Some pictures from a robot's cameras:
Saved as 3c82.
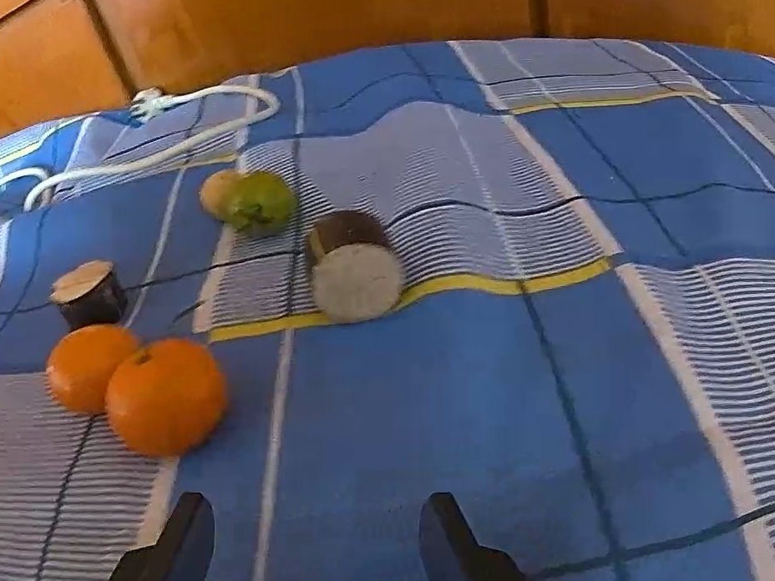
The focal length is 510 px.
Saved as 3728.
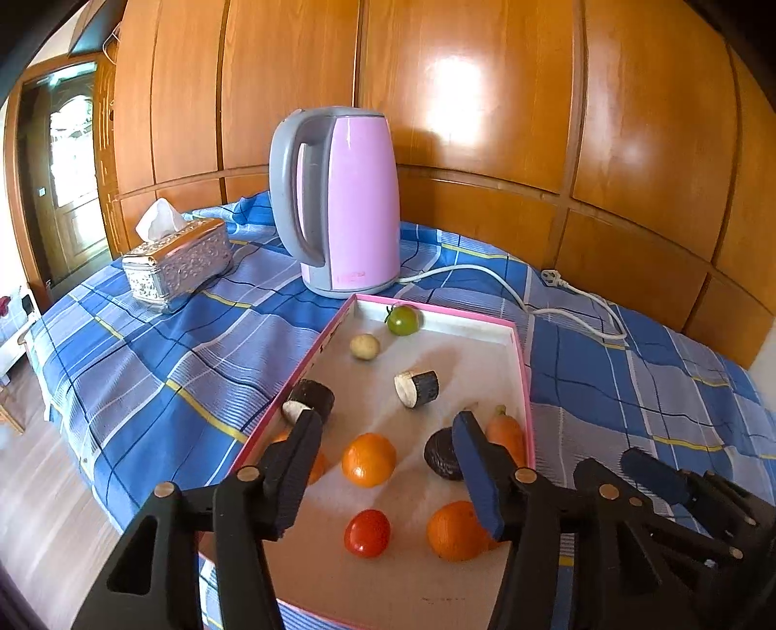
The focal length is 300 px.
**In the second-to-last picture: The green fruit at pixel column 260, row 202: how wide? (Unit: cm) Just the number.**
3.2

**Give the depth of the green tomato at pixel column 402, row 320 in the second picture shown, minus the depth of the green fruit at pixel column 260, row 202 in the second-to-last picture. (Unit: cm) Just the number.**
8.5

